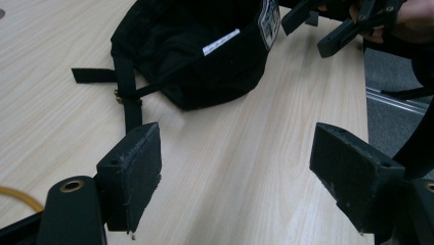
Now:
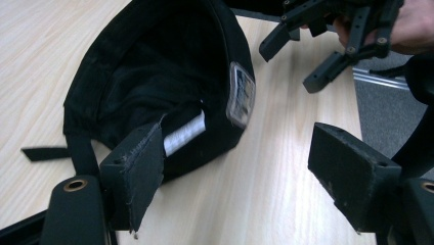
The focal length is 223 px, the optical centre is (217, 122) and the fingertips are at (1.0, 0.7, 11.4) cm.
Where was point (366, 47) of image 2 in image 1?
[376, 16]
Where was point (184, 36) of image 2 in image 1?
[218, 1]
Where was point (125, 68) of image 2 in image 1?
[161, 26]
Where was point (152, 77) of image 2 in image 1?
[185, 32]
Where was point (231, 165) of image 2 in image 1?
[247, 107]
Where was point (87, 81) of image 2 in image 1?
[131, 27]
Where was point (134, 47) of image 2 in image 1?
[173, 7]
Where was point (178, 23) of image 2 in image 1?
out of view
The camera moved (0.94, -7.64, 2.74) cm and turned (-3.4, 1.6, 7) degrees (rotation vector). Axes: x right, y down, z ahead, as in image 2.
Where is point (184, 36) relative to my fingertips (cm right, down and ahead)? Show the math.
Match in image 1: (218, 1)
Lens distortion: small
With the camera's turn undone = (218, 1) rotated by (3.4, -1.6, -7) degrees = (196, -16)
Shift in y = -16 − 36 = -52 px
Pixels from centre = -16 − 122 = -138 px
Depth = (focal length × move down − pixels from centre × move ahead) ÷ shift = (223 × (-7.64) − (-138) × 2.74) ÷ (-52) = (-1703.72 − (-378.12)) ÷ (-52) = -1325.6 ÷ (-52) = 25.5 cm
Right of the camera = (x − centre x) × depth ÷ focal length = (184 − 217) × 25.5 ÷ 223 = -3.8 cm
Down from the camera = (y − centre y) × depth ÷ focal length = (36 − 122) × 25.5 ÷ 223 = -9.8 cm
From the fingertips = (right, down, depth) − fingertips = (-3.8, -9.8, 25.5) − (1.0, 0.7, 11.4) = (-4.8, -10.5, 14.1) cm
Between the fingers? no
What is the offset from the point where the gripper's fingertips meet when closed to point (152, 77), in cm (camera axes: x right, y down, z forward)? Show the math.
Match in image 1: (185, 32)
Lens distortion: small
With the camera's turn undone = (185, 32) rotated by (3.4, -1.6, -7) degrees = (166, 21)
Shift in y = 21 − 77 = -56 px
Pixels from centre = 21 − 122 = -101 px
Depth = (focal length × move down − pixels from centre × move ahead) ÷ shift = (223 × (-7.64) − (-101) × 2.74) ÷ (-56) = (-1703.72 − (-276.74)) ÷ (-56) = -1426.98 ÷ (-56) = 25.5 cm
Right of the camera = (x − centre x) × depth ÷ focal length = (152 − 217) × 25.5 ÷ 223 = -7.4 cm
Down from the camera = (y − centre y) × depth ÷ focal length = (77 − 122) × 25.5 ÷ 223 = -5.1 cm
From the fingertips = (right, down, depth) − fingertips = (-7.4, -5.1, 25.5) − (1.0, 0.7, 11.4) = (-8.4, -5.8, 14.1) cm
Between the fingers? no
